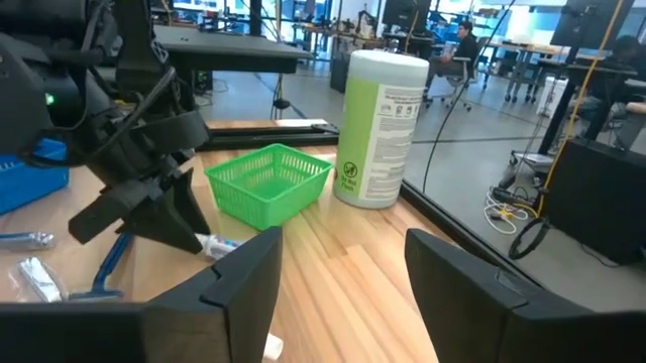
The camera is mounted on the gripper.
left or right of the gripper, the blue tray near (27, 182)?
A: left B: right
=> A
